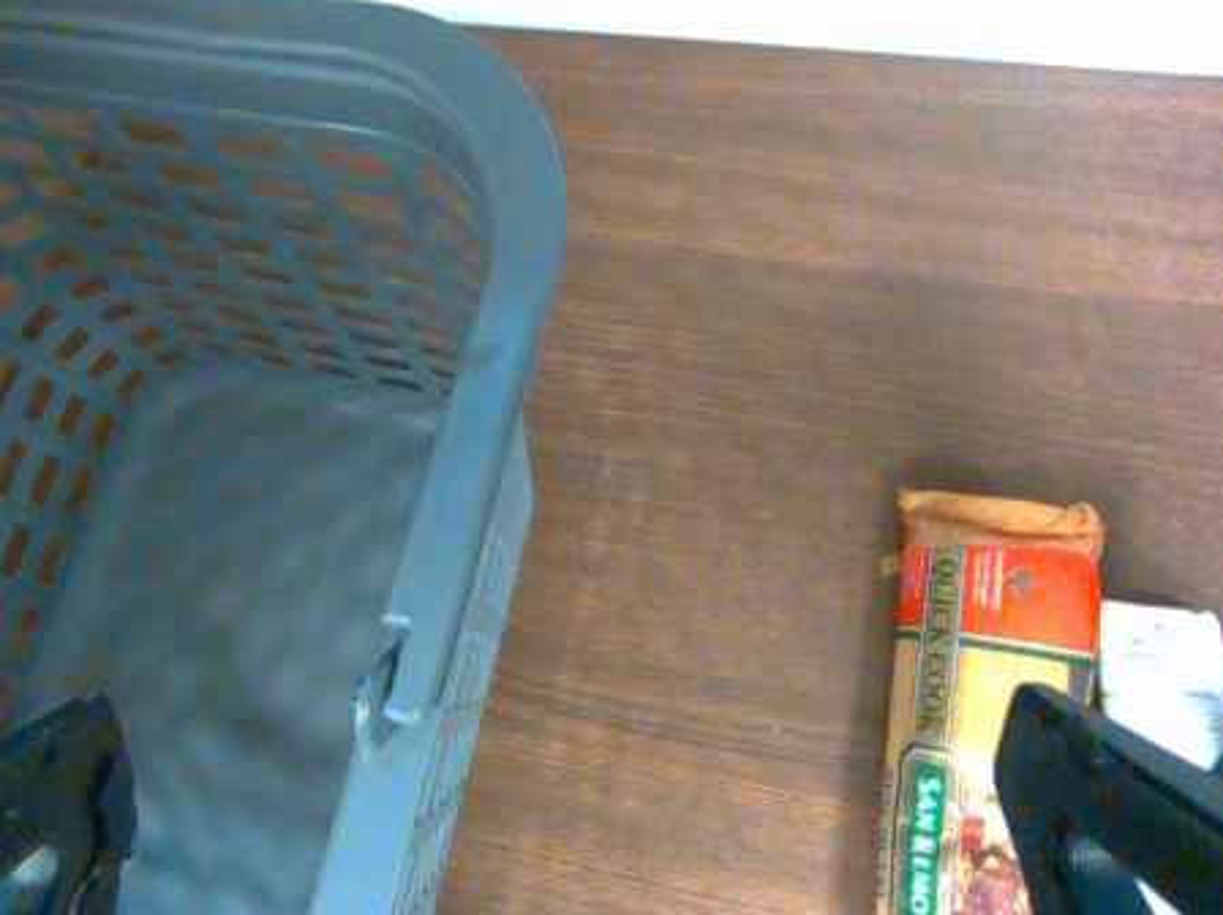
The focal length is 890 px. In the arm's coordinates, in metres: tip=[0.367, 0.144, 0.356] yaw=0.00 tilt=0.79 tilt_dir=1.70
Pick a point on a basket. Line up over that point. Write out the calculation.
Basket: at (126, 224)
Spot straight below the gripper: (656, 732)
Gap right in the image ~ -0.205 m
Gap up in the image ~ 0.194 m
Image right, in the arm's axes = (cos(yaw), sin(yaw)) = (cos(0.00), sin(0.00)) = (1.000, 0.000)
Image up, in the arm's axes = (-sin(yaw), cos(yaw)) = (0.000, 1.000)
Move = gap right * image right + gap up * image up = -0.205 * (1.000, 0.000) + 0.194 * (0.000, 1.000) = (-0.205, 0.194) m
New position = tip + move = (0.367, 0.144) + (-0.205, 0.194) = (0.162, 0.338) m
Distance to move = sqrt((-0.205)**2 + 0.194**2) = 0.282 m
Lined up already (within 0.02 m)? 0.282 >= 0.02, so no
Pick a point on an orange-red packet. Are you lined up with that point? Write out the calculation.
Orange-red packet: at (998, 565)
Spot straight below the gripper: (656, 732)
Gap right in the image ~ 0.161 m
Gap up in the image ~ 0.075 m
Image right, in the arm's axes = (cos(yaw), sin(yaw)) = (cos(0.00), sin(0.00)) = (1.000, 0.000)
Image up, in the arm's axes = (-sin(yaw), cos(yaw)) = (0.000, 1.000)
Move = gap right * image right + gap up * image up = 0.161 * (1.000, 0.000) + 0.075 * (0.000, 1.000) = (0.161, 0.075) m
New position = tip + move = (0.367, 0.144) + (0.161, 0.075) = (0.528, 0.219) m
Distance to move = sqrt(0.161**2 + 0.075**2) = 0.178 m
Lined up (within 0.02 m)? 0.178 >= 0.02, so no
